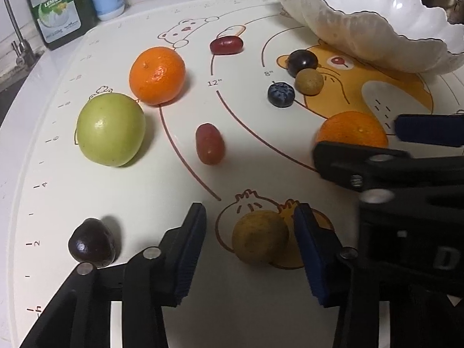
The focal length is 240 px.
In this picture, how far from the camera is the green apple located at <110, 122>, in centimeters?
12.1
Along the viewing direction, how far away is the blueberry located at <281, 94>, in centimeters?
17.4
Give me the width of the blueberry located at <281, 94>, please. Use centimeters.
2.1
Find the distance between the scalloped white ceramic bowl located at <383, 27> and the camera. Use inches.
6.0
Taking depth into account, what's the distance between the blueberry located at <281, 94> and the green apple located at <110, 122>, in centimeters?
12.0
